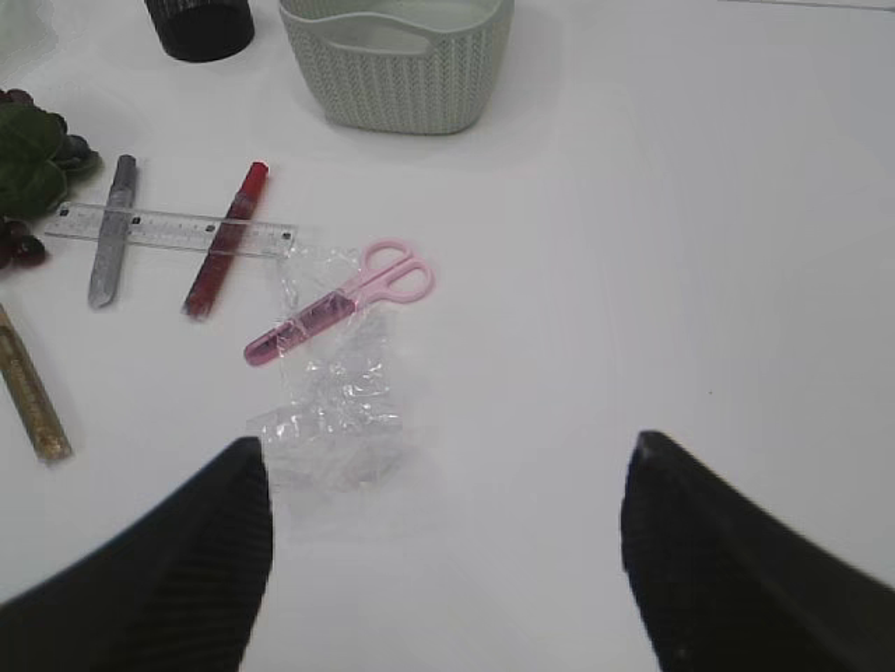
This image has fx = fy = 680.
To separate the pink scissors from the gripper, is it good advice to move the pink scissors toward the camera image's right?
No.
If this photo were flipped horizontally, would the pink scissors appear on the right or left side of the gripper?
Right.
